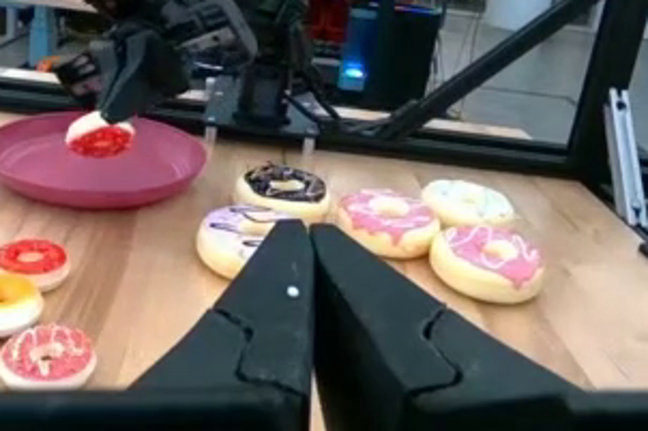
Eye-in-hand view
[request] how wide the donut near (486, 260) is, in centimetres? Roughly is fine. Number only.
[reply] 8
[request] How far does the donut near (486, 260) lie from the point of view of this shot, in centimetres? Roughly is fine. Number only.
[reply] 49
